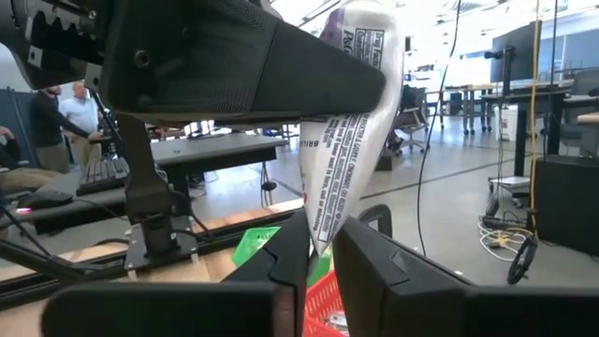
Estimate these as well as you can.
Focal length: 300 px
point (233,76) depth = 0.09 m.
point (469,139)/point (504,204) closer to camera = Point (504,204).
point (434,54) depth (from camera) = 4.77 m.
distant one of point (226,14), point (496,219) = Point (496,219).
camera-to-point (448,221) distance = 2.51 m.
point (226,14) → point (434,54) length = 5.46 m.
